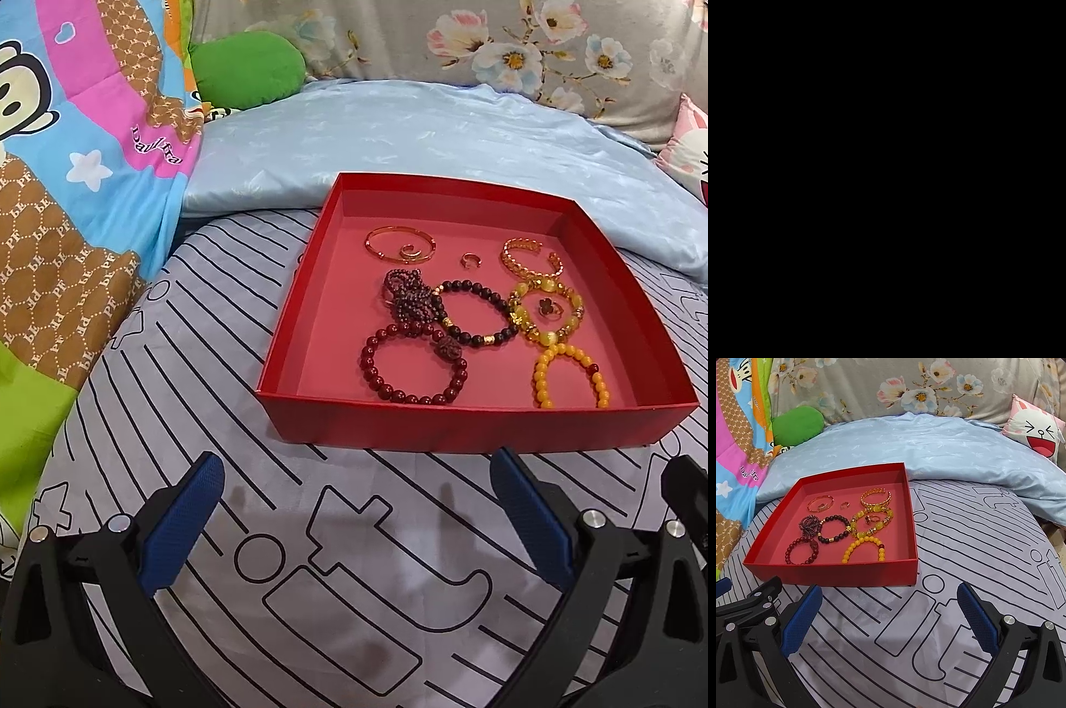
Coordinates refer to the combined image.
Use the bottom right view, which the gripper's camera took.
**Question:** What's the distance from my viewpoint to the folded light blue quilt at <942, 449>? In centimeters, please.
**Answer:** ~41.8 cm

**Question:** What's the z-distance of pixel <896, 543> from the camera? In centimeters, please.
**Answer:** ~22.9 cm

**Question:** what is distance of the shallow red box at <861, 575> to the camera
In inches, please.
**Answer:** ~6.5 in

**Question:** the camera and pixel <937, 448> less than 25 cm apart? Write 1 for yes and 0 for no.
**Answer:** 0

